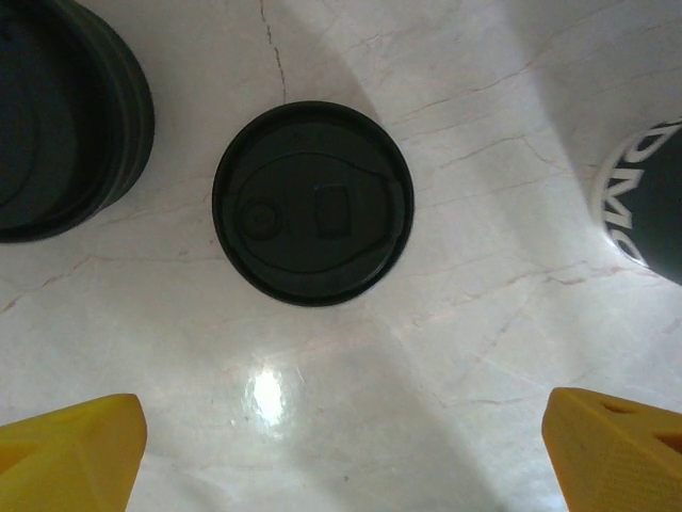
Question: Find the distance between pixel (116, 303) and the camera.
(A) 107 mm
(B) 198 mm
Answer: B

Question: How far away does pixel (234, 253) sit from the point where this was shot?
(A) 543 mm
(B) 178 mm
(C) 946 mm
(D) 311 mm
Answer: B

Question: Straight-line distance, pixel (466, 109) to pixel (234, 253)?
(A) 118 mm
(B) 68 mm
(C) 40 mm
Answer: A

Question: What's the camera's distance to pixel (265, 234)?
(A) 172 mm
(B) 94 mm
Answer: A

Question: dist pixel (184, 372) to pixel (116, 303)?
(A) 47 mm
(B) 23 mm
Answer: A

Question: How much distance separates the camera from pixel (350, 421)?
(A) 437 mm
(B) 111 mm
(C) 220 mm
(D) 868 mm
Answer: C

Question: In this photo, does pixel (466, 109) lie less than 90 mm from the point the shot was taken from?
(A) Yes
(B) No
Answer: B

